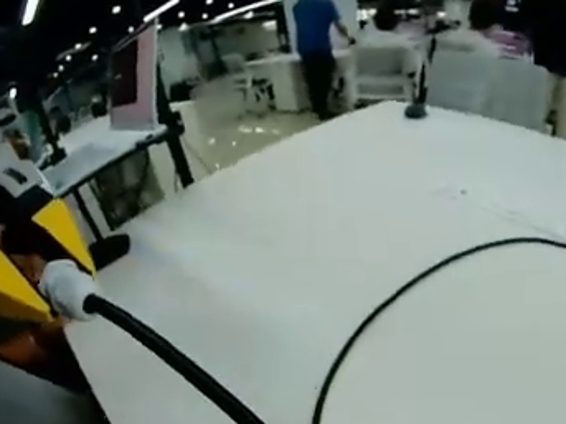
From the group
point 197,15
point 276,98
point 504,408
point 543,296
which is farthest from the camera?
point 197,15

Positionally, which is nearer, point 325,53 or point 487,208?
point 487,208

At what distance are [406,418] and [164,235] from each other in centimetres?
49.7

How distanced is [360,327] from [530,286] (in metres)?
0.23

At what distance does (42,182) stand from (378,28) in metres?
3.16

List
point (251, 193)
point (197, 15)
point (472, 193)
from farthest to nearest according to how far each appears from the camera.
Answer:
point (197, 15) > point (251, 193) > point (472, 193)

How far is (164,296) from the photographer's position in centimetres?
44.6

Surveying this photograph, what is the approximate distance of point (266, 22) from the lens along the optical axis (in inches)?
221.32

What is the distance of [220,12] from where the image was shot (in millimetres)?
5417

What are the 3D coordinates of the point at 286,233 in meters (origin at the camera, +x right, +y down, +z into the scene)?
(0.005, 0.032, 0.526)

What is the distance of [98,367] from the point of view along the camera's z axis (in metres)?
0.35

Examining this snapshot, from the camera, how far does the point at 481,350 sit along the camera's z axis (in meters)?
0.28

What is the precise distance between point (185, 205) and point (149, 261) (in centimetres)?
18.5

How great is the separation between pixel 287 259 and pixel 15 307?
1.218 feet

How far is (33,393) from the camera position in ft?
0.91

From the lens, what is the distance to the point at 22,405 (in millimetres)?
244

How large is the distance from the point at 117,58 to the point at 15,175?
2.537 ft

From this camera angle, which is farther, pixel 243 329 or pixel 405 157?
pixel 405 157

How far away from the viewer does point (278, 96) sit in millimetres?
4307

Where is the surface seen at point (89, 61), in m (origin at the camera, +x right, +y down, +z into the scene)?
(-3.172, -2.714, 4.850)

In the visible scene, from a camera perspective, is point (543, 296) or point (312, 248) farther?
point (312, 248)

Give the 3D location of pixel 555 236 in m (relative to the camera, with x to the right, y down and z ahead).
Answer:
(0.415, 0.011, 0.420)

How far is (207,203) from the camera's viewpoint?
2.217 ft
